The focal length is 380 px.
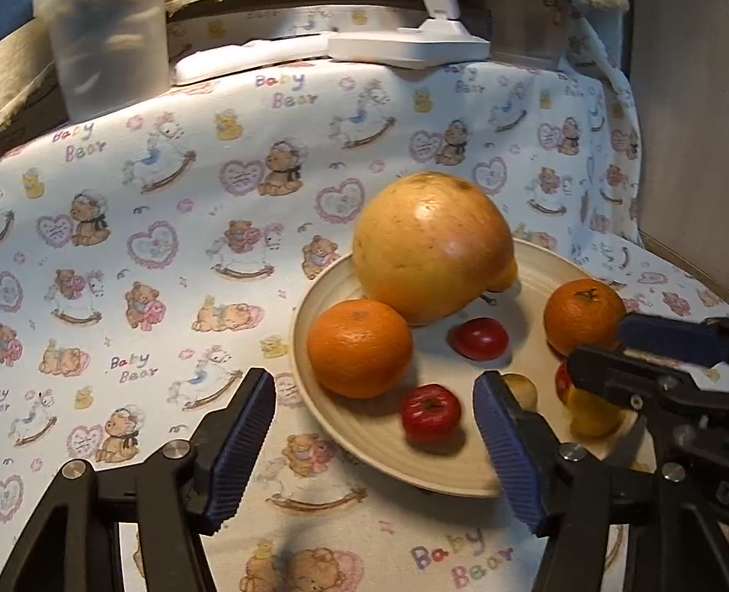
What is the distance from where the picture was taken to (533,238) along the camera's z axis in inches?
12.22

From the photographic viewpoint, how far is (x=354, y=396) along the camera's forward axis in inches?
6.76

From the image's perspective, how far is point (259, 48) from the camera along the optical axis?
0.720ft

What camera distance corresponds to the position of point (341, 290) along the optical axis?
0.232 m

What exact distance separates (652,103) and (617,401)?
352 millimetres

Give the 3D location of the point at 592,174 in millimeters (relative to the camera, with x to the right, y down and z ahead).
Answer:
(231, -120, 316)

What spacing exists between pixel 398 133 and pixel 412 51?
0.059m

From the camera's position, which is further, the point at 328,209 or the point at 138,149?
the point at 328,209

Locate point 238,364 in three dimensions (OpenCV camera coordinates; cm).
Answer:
(-7.3, 4.0, 20.8)

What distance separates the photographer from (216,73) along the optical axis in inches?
8.15

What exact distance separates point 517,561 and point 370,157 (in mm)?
246

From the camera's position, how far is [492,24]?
10.44 inches

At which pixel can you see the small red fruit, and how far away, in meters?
(431, 411), 0.150 meters

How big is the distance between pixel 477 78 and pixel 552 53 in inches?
4.37

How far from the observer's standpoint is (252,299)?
0.248 meters

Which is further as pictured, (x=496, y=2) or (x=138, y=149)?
(x=496, y=2)

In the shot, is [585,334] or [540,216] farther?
[540,216]

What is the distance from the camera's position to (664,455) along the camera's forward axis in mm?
70
